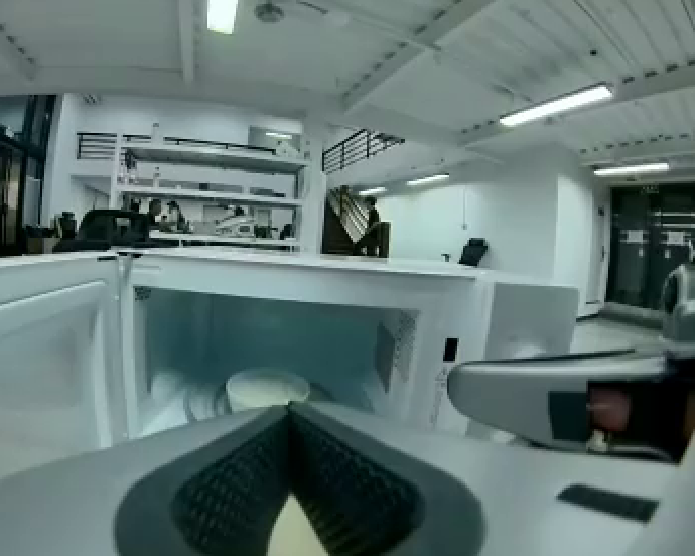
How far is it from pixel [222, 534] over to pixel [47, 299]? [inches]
About 7.4 in apart.
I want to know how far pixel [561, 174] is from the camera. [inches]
Around 167.8 in.
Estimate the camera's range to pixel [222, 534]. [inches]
That's 2.6 in.
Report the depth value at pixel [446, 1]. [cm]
Estimated at 183.2 cm.
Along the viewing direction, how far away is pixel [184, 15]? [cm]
159.6 cm.
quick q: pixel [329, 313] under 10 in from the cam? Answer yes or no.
no
